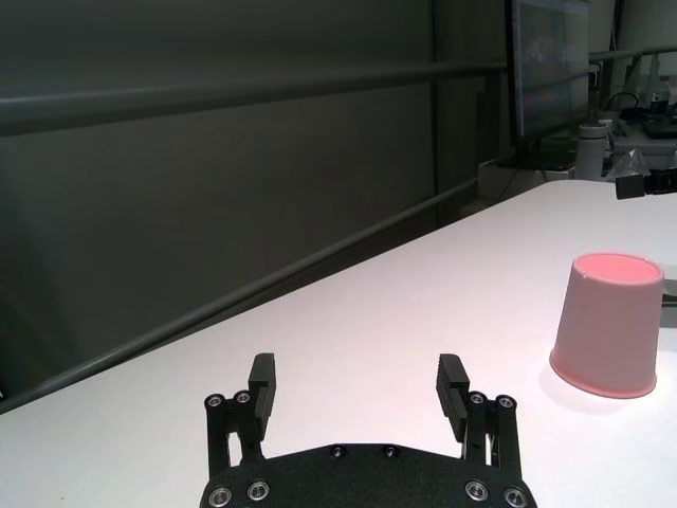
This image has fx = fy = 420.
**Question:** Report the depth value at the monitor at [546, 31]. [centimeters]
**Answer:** ~109.2 cm.

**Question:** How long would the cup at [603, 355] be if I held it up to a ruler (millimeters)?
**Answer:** ~99 mm.

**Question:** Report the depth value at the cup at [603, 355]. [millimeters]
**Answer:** ~268 mm.

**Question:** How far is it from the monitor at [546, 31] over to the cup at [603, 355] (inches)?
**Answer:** ~44.2 in.

